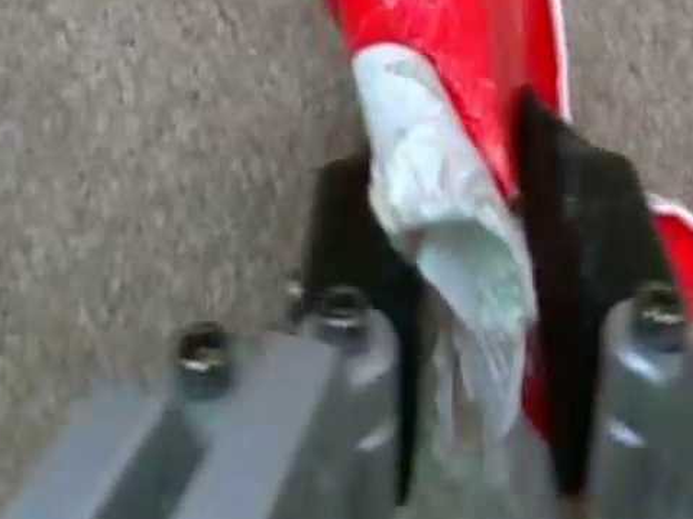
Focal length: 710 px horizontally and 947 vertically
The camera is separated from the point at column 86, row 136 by fourteen centimetres.
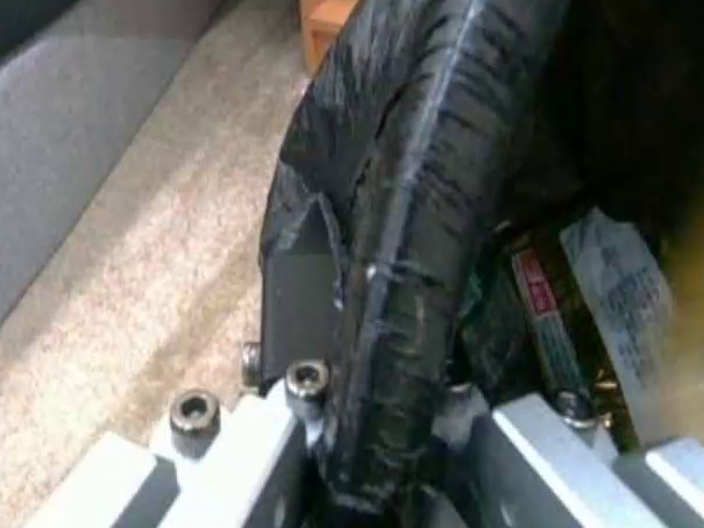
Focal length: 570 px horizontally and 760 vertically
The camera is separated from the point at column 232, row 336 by fifty-four centimetres.
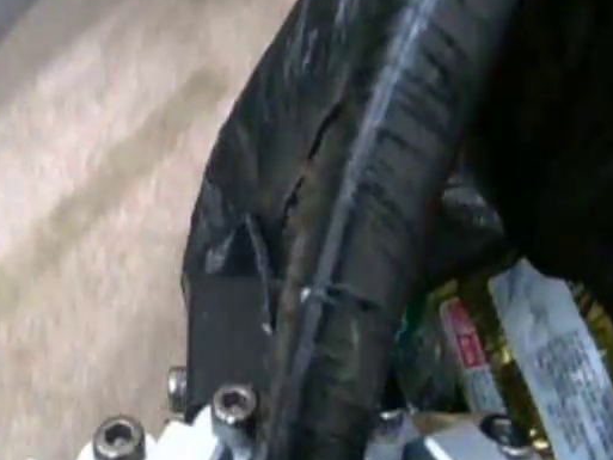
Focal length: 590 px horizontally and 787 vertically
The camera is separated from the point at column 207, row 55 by sixty-four centimetres.
